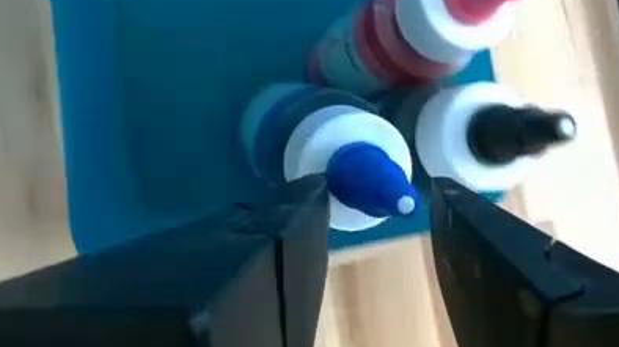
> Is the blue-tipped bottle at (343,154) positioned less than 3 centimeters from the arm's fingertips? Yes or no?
Yes.
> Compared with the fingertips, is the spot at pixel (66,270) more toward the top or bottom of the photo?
Bottom.
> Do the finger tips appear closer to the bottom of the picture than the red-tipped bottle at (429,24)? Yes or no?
Yes.
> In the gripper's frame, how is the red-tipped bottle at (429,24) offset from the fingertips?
Right by 1.2 centimeters, up by 3.2 centimeters, forward by 2.8 centimeters.
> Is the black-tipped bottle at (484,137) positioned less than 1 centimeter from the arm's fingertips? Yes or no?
No.
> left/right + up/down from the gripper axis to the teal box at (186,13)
Left by 7.0 centimeters, up by 2.1 centimeters.
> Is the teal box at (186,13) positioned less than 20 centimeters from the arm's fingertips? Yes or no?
Yes.
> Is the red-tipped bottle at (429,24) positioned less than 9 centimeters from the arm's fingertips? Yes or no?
Yes.
